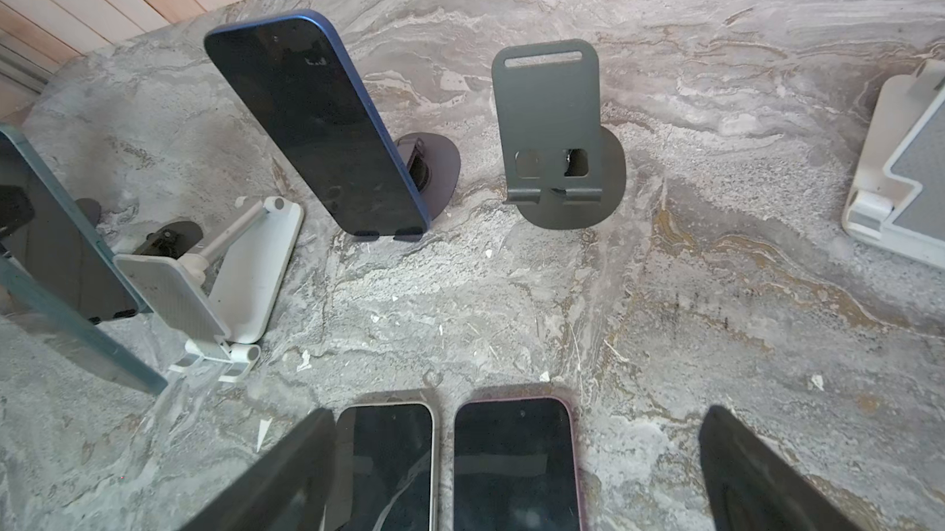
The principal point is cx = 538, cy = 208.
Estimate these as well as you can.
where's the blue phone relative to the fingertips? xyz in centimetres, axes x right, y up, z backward (-10.8, 9.3, -12.1)
